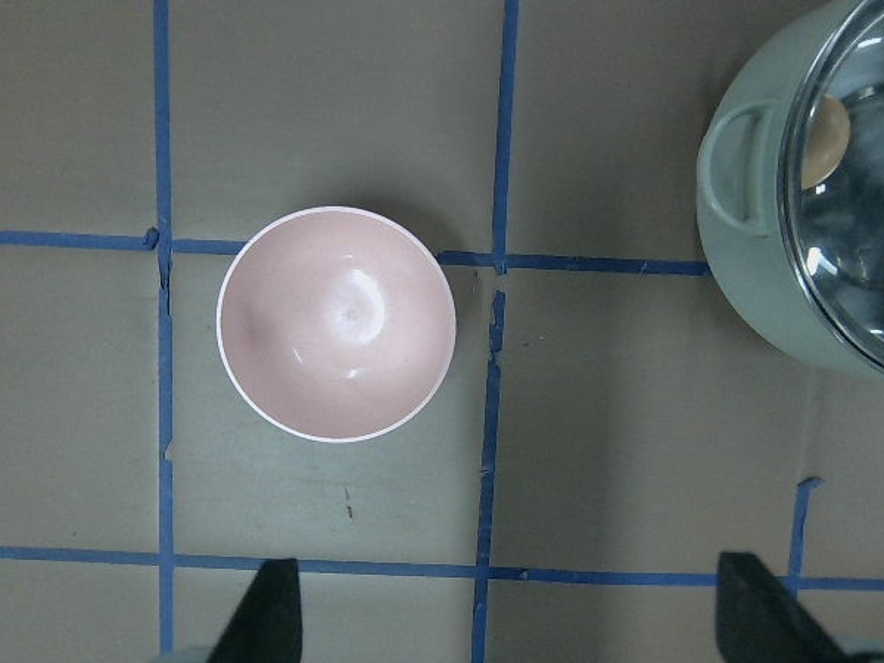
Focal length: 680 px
From the jaws, how far left or right is the lid?
0.251 m right.
Looking at the image, how far left or right of the fingertips is the bowl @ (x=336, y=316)?
0.094 m left.
